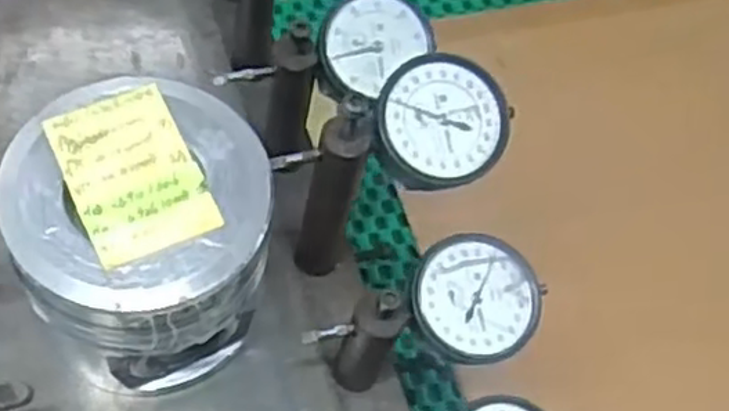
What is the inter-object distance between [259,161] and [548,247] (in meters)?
0.405

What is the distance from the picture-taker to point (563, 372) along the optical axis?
640mm

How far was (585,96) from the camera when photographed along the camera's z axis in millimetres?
755

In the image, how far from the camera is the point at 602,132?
74.8 cm

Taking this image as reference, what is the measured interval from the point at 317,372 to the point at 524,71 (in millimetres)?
420

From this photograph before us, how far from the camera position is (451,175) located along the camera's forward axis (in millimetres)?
373

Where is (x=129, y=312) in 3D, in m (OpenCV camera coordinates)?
(-0.089, 0.040, 0.320)

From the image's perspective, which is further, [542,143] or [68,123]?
[542,143]

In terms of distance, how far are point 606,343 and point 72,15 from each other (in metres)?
0.427

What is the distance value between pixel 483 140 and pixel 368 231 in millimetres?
280

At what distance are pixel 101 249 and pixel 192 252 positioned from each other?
36 millimetres

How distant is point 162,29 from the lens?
0.522 m

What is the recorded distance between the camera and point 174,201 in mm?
347

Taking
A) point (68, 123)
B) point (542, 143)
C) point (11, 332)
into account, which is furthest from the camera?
point (542, 143)

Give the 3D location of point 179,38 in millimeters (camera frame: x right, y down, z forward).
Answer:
(-111, -100, 520)

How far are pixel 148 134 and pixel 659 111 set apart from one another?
1.681 ft

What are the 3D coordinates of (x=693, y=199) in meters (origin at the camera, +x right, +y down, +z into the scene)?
(0.257, -0.002, 0.750)

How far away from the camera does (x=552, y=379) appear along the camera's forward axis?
0.638 metres

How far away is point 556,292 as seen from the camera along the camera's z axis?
2.280 feet

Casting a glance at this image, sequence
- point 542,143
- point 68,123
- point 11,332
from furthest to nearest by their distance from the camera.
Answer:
point 542,143 > point 11,332 > point 68,123

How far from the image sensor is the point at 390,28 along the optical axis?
1.419ft
